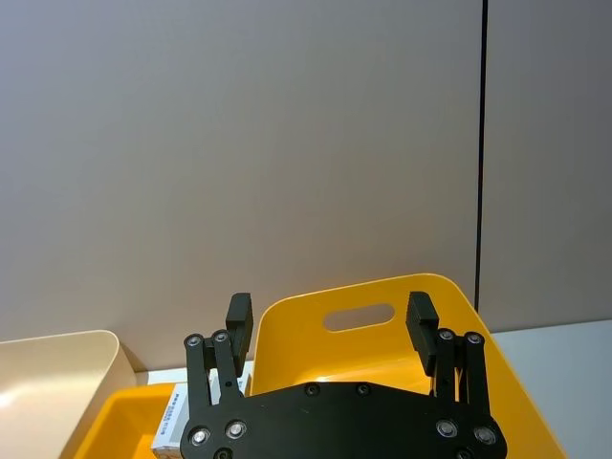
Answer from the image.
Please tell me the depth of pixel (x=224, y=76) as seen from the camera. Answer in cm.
31.3 centimeters.
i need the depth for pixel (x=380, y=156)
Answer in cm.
34.5 centimeters.
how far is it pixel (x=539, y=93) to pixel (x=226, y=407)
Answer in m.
0.336 meters.
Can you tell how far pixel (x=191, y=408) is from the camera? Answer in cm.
12.3 centimeters.
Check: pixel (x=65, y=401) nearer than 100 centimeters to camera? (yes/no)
Yes.
